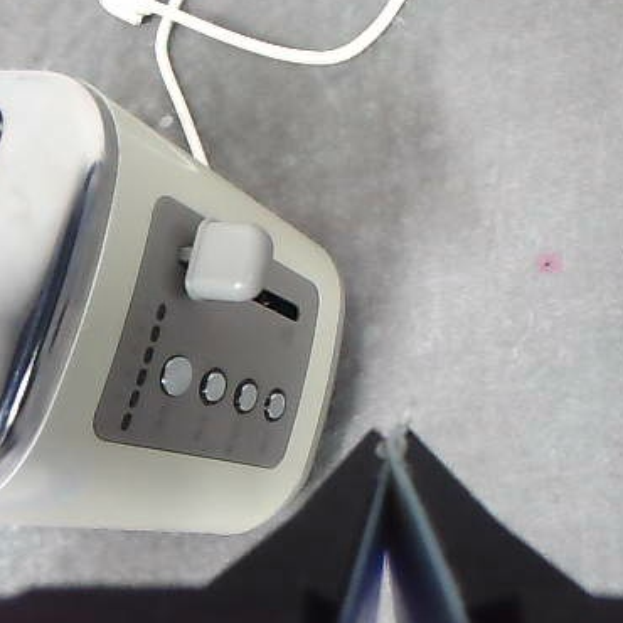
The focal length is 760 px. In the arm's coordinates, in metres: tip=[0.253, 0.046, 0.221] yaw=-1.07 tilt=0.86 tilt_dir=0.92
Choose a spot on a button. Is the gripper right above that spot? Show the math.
Button: at (175, 379)
Spot straight below the gripper: (615, 540)
Offset right in the image ≈ -0.123 m
Offset up in the image ≈ 0.047 m
Image right, in the arm's axes = (cos(yaw), sin(yaw)) = (cos(-1.07), sin(-1.07)) = (0.480, -0.877)
Image up, in the arm's axes = (-sin(yaw), cos(yaw)) = (0.877, 0.480)
Move = offset right * image right + offset up * image up = -0.123 * (0.480, -0.877) + 0.047 * (0.877, 0.480) = (-0.018, 0.130) m
Target = tip + move = (0.253, 0.046) + (-0.018, 0.130) = (0.235, 0.176) m
Distance to move = sqrt((-0.018)^2 + 0.130^2) = 0.131 m
Lined up (within 0.02 m)? 0.131 >= 0.02, so no
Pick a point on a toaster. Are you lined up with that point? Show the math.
Toaster: at (96, 337)
Spot straight below the gripper: (615, 540)
Offset right in the image ≈ -0.123 m
Offset up in the image ≈ 0.050 m
Image right, in the arm's axes = (cos(yaw), sin(yaw)) = (cos(-1.07), sin(-1.07)) = (0.480, -0.877)
Image up, in the arm's axes = (-sin(yaw), cos(yaw)) = (0.877, 0.480)
Move = offset right * image right + offset up * image up = -0.123 * (0.480, -0.877) + 0.050 * (0.877, 0.480) = (-0.015, 0.132) m
Target = tip + move = (0.253, 0.046) + (-0.015, 0.132) = (0.238, 0.178) m
Distance to move = sqrt((-0.015)^2 + 0.132^2) = 0.133 m
Lined up (within 0.02 m)? 0.133 >= 0.02, so no
